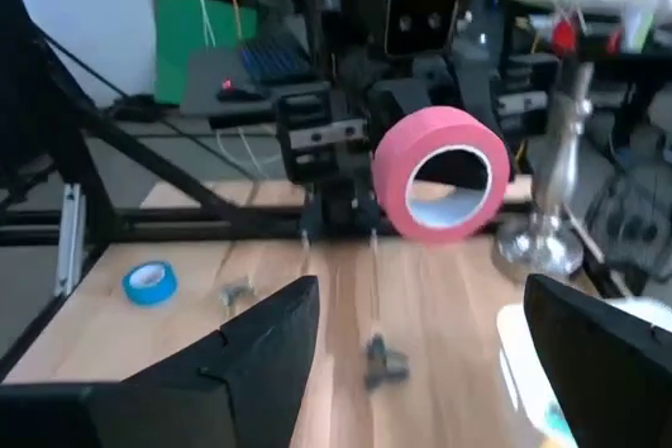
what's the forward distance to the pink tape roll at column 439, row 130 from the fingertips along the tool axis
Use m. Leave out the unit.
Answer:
0.078
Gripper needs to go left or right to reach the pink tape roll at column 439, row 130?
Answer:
right
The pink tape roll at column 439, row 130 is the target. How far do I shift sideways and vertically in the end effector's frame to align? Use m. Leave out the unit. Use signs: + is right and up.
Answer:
0.010, 0.030
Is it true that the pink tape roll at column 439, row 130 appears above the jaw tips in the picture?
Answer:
yes
